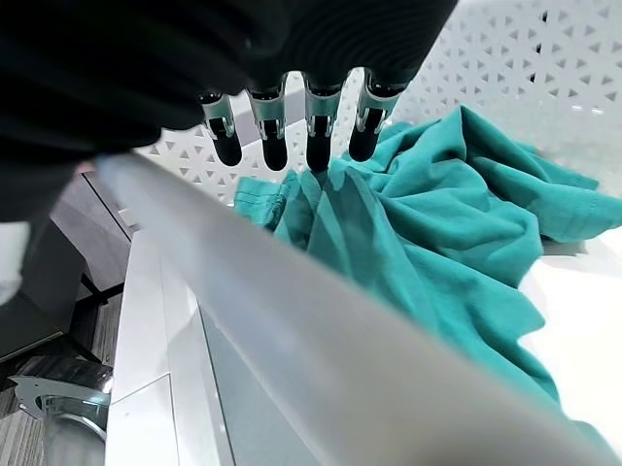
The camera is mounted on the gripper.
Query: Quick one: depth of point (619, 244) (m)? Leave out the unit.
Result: 0.224
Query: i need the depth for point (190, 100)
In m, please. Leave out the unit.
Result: 0.095
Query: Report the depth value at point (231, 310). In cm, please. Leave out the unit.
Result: 7.3
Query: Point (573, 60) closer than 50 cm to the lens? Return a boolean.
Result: true
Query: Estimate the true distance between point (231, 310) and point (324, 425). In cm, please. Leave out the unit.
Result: 3.2
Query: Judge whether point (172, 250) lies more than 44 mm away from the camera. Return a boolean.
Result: true
